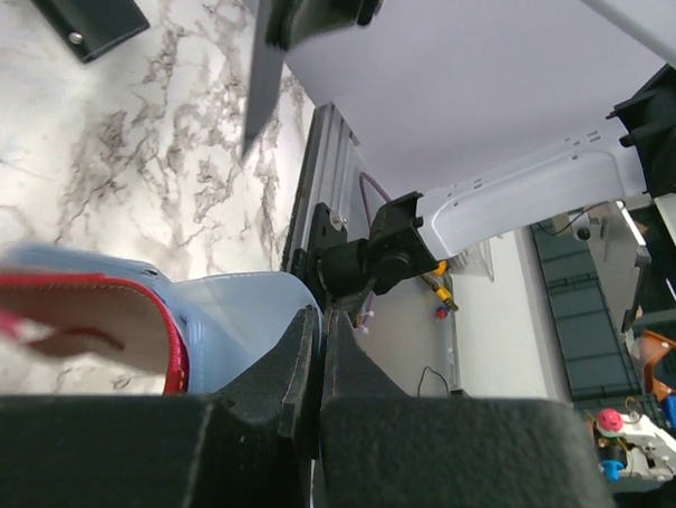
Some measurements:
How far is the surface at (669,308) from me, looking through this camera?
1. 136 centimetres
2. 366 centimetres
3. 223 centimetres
3
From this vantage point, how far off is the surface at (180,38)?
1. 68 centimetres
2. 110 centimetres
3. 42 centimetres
3
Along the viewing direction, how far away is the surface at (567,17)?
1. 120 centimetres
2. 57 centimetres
2
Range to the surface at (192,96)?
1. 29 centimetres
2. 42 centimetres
2
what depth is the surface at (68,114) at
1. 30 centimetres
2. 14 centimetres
1
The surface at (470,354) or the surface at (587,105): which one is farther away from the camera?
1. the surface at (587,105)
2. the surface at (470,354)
2
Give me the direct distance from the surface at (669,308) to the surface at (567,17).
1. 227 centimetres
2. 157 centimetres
1
